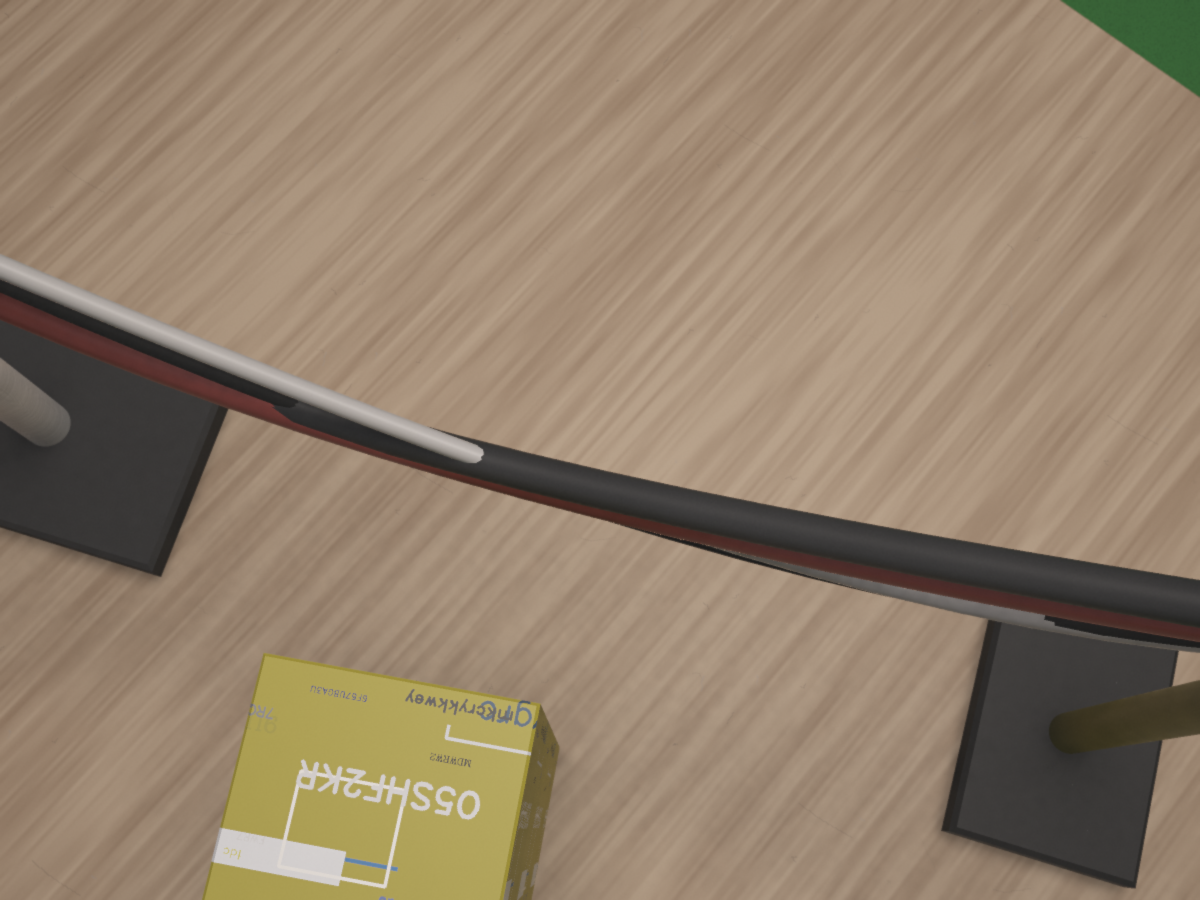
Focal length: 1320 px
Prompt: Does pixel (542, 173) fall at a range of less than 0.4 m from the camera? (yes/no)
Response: no

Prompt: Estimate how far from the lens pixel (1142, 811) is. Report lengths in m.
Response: 0.480 m

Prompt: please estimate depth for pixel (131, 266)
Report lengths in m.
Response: 0.553 m

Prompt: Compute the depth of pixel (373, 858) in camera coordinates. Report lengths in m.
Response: 0.311 m

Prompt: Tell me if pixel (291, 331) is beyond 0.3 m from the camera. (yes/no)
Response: yes

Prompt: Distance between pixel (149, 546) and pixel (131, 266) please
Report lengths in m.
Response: 0.126 m

